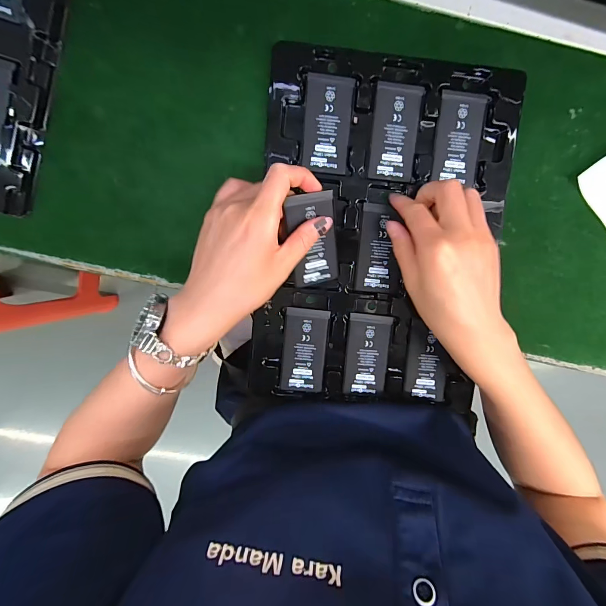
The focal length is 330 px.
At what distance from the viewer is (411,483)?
0.24 meters

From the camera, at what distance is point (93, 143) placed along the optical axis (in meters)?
0.31

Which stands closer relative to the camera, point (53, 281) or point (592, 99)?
point (592, 99)

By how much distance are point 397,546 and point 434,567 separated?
22 mm

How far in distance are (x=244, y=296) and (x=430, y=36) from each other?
0.924ft

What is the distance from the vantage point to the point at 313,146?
29.6 cm

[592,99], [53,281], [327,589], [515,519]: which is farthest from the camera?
[53,281]

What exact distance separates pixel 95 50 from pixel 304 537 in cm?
41.7

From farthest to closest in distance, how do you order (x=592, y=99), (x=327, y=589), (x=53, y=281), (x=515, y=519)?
(x=53, y=281)
(x=592, y=99)
(x=515, y=519)
(x=327, y=589)

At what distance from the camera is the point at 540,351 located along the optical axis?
0.34 metres

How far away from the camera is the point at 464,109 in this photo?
0.28m

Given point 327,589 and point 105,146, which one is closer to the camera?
point 327,589

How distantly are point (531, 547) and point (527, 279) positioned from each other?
22.2cm

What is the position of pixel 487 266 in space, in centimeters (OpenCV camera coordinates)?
(14.7, -3.0, 25.0)

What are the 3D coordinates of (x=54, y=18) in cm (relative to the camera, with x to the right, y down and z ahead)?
(-21.4, -24.9, 28.8)

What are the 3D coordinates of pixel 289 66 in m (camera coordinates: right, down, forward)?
(-0.011, -0.215, 0.283)

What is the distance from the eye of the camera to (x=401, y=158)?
0.29 meters

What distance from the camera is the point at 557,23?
0.26m

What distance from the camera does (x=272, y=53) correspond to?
28.3 cm

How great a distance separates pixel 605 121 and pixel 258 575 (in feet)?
1.47

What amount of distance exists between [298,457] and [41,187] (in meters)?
0.33

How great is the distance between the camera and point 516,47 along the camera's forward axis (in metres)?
0.26

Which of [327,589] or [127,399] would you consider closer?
[327,589]
